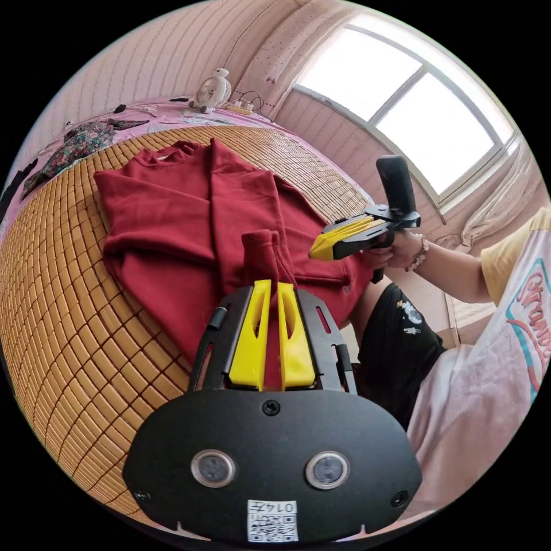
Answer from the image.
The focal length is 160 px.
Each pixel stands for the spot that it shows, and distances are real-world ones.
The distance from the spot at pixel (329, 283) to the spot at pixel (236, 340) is 29.0 cm.
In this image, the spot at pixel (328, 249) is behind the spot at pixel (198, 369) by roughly 10.6 cm.
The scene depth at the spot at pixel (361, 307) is 40.7 cm.
